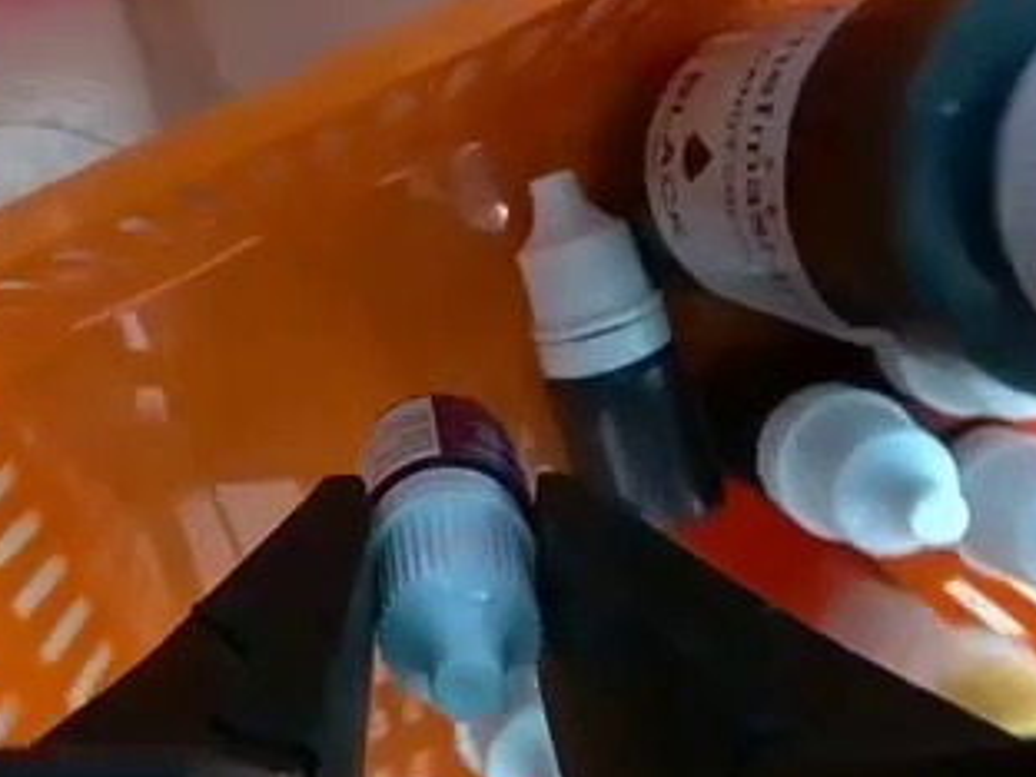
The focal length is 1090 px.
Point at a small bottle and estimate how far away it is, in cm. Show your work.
Position in the image: (635, 443)
Edges: (547, 373), (670, 332)
Apparent span = √((670 - 547)² + (373 - 332)²) = 130 px
Physical span ≈ 1.6 cm
Distance from the camera = focal length × physical span / apparent span = 1090 × 1.6 / 130 = 13.4 cm
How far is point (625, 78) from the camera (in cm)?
14.1
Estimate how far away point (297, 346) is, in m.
0.150
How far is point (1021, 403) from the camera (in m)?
0.115
